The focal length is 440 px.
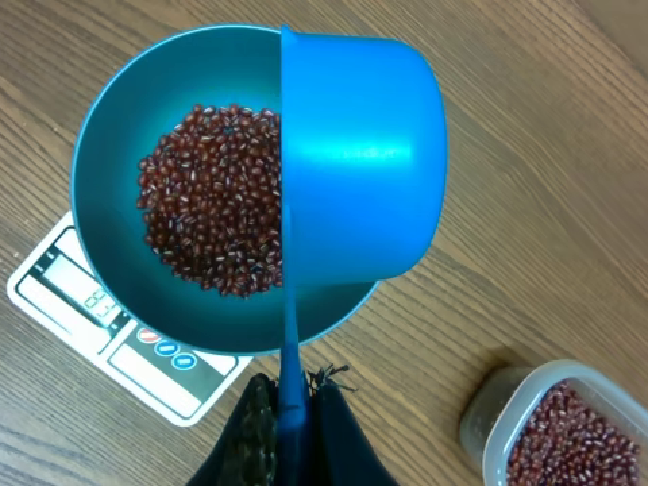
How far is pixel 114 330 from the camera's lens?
0.278 metres

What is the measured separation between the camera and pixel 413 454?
0.349 m

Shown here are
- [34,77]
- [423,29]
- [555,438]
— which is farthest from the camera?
[423,29]

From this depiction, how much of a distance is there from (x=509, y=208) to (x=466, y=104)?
0.094 meters

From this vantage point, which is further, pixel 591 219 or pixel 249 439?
pixel 591 219

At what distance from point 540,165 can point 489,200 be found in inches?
2.37

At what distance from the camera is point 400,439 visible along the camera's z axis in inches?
13.62

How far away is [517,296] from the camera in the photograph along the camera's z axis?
1.233 feet

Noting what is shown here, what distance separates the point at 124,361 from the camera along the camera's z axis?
11.05 inches

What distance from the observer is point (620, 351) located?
0.402 m

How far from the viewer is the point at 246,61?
24.2cm

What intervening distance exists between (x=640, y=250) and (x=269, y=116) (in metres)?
0.362

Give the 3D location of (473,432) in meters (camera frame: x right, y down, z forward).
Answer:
(0.112, 0.143, 0.334)

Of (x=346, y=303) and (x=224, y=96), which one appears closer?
(x=346, y=303)

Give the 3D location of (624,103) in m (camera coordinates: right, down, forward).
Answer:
(0.275, -0.128, 0.409)

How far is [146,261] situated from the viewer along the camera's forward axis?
0.806 ft

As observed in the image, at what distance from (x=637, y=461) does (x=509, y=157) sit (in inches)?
10.19

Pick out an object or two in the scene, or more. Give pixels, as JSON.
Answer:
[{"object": "bright blue scoop", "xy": [357, 149]}]
